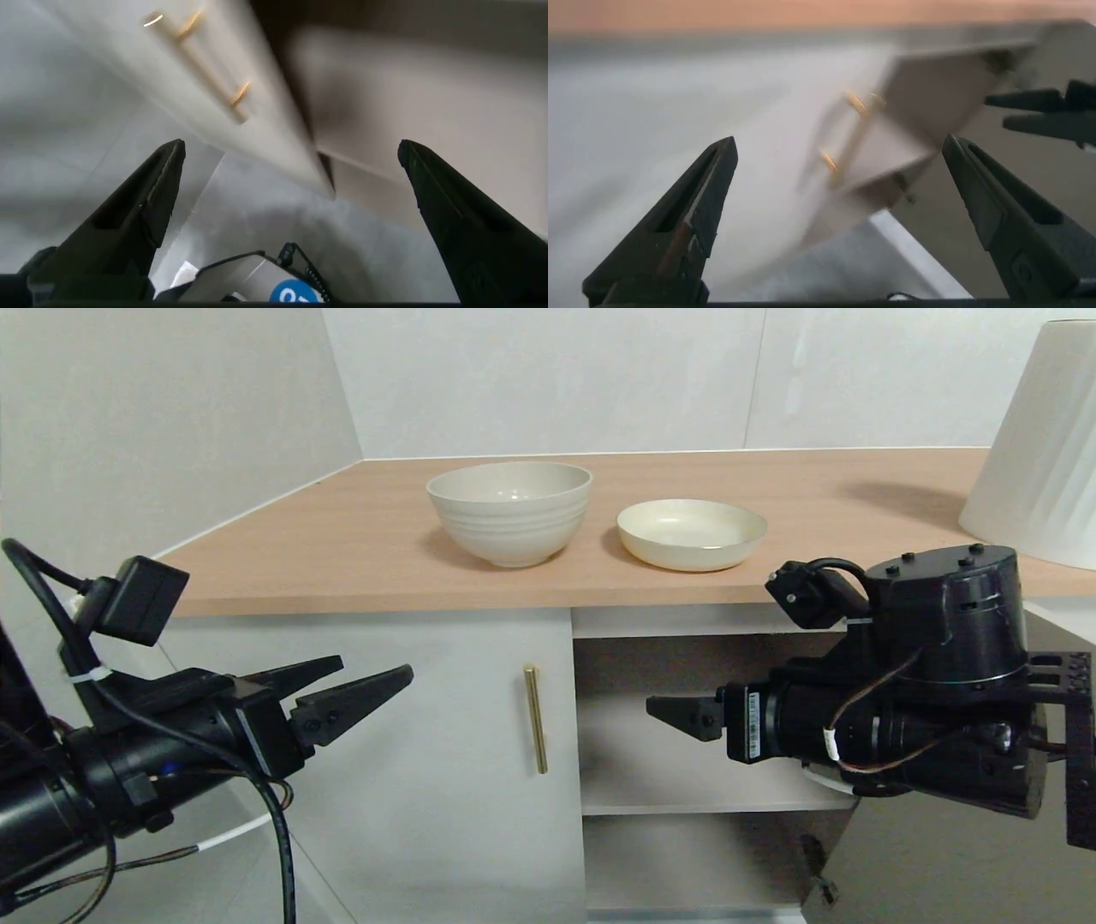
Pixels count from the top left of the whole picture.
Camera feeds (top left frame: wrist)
From where the picture was taken, the surface at 135,96 is about 64 centimetres away.
The real-world distance between the surface at 135,96 and the surface at 251,66 is approximately 49 centimetres.
From the lens, the surface at 164,133 is about 75 centimetres away.
The camera sees the surface at 251,66 at a depth of 25 centimetres.
